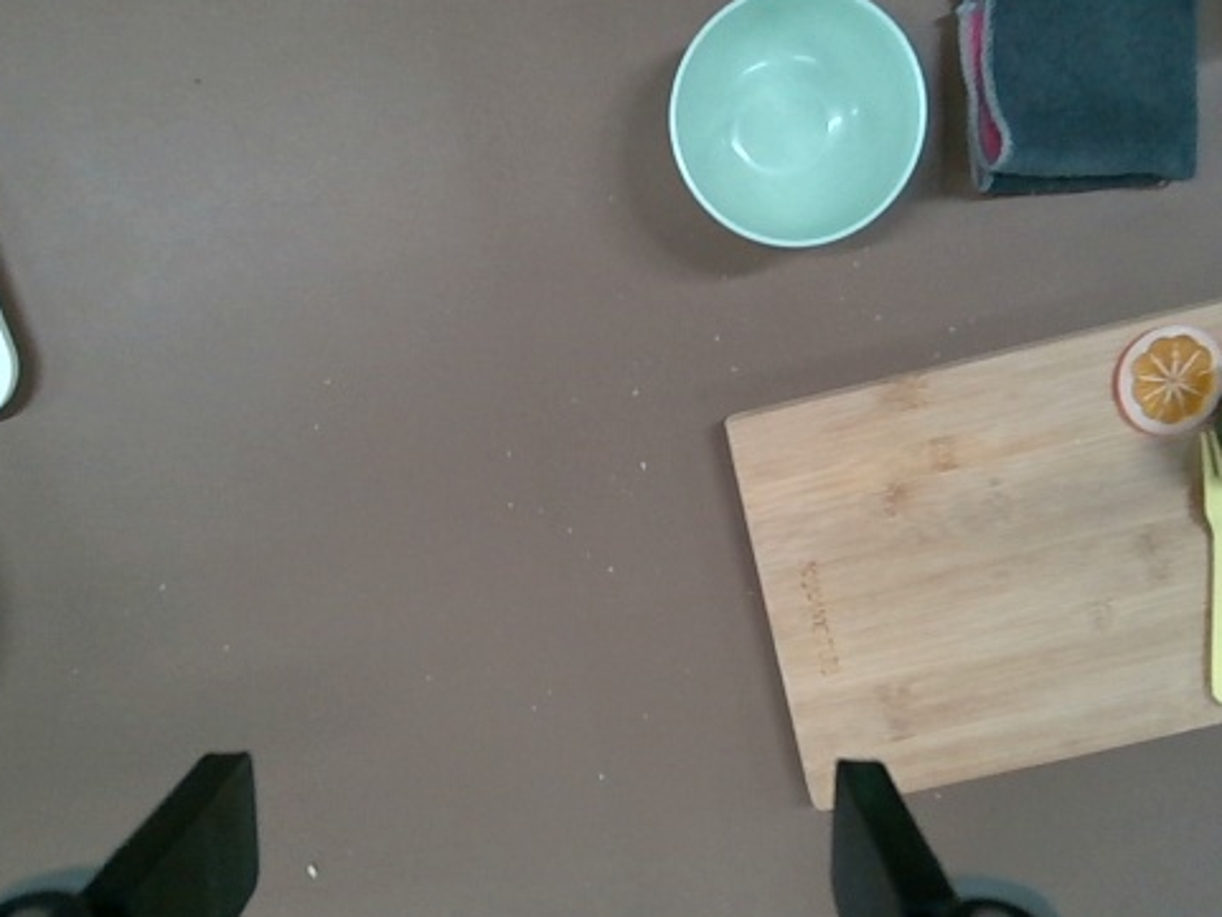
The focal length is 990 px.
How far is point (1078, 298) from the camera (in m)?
0.522
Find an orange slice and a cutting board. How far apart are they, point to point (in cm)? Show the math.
Orange slice: at (1175, 369), depth ≈ 51.1 cm
Cutting board: at (981, 555), depth ≈ 53.5 cm
Difference across the image ≈ 13.6 cm
Depth difference = 53.5 − 51.1 = 2.4 cm
Straight-line distance = √(difference across the image² + depth difference²) = √(13.6² + 2.4²) = 13.8 cm
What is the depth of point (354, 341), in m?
0.534
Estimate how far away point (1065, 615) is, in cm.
54.1
